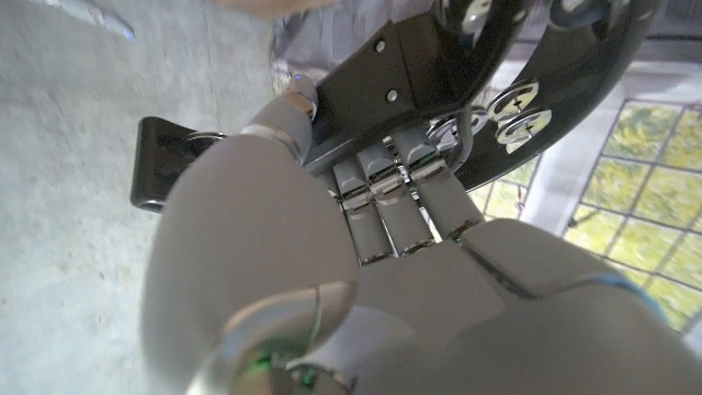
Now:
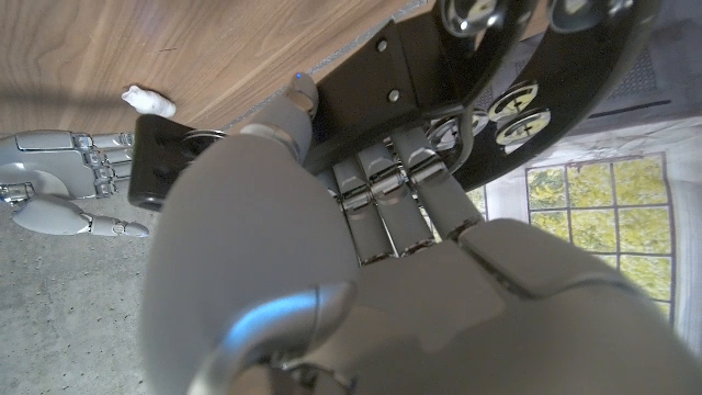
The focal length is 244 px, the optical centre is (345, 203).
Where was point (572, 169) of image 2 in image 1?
[691, 114]
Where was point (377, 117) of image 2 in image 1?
moved
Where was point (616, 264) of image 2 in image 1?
[676, 242]
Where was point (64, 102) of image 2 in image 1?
out of view
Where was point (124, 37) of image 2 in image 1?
out of view
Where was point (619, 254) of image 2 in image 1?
[687, 230]
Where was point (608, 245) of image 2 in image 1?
[680, 218]
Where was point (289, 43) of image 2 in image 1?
out of view
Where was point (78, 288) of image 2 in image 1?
[88, 109]
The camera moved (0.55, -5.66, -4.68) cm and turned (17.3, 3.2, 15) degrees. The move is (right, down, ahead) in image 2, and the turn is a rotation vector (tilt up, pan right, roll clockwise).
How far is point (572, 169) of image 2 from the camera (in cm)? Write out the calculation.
Same point in image 1: (691, 114)
Lens distortion: small, but non-square pixels can throw off triangulation
Estimated depth ~ 40.5 cm
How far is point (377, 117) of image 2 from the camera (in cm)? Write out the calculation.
Same point in image 1: it moved, so can't triangulate
Estimated depth ~ 10.5 cm
